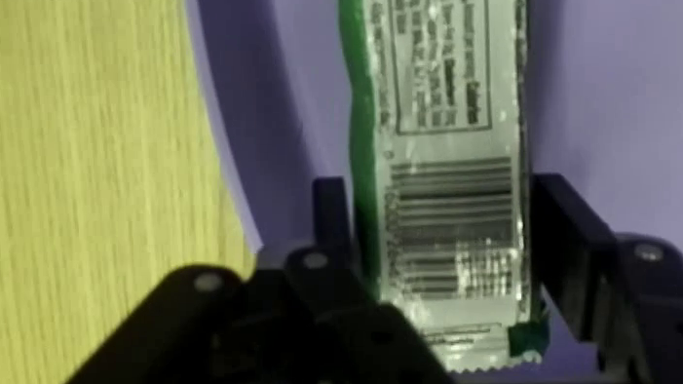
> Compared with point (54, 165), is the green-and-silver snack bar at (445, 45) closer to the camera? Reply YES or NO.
YES
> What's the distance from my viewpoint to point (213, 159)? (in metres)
roughly 0.205 metres
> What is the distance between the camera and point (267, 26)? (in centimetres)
roughly 18.7 centimetres
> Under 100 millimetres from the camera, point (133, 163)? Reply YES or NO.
NO
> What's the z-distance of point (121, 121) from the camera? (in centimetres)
roughly 20.3 centimetres
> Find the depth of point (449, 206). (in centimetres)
roughly 15.2 centimetres
